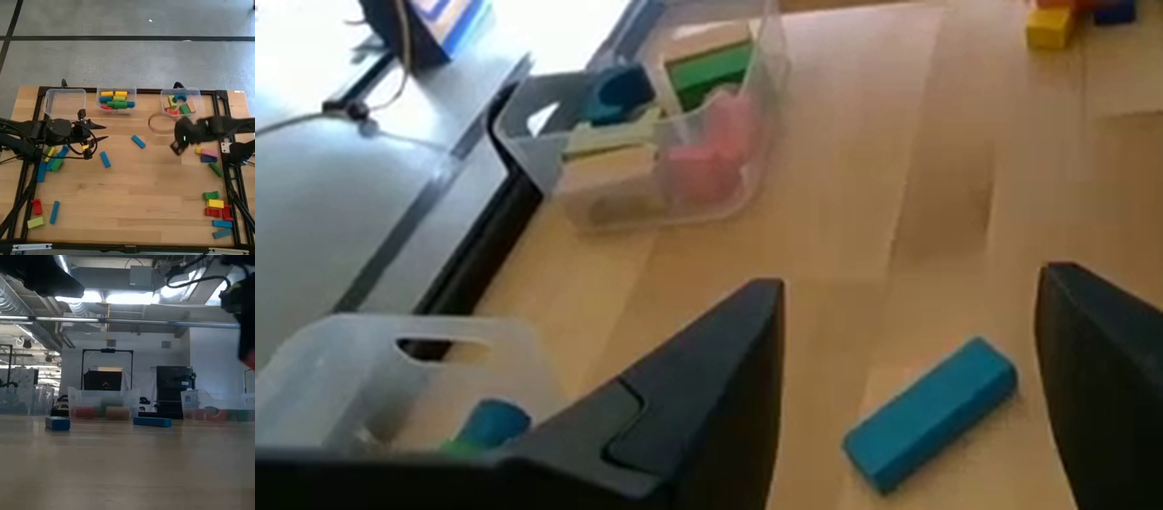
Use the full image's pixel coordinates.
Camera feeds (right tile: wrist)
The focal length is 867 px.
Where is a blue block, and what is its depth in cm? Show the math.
Position in the image: (926, 410)
Edges: (857, 472), (1003, 355)
Size in pixels = sqrt((1003 - 857)^2 + (472 - 355)^2) = 187 px
Real size ≈ 7.8 cm
Distance = focal length * real size / size in pixels = 867 * 7.8 / 187 = 36.2 cm
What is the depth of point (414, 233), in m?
2.101
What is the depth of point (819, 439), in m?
0.374
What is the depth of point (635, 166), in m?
0.498
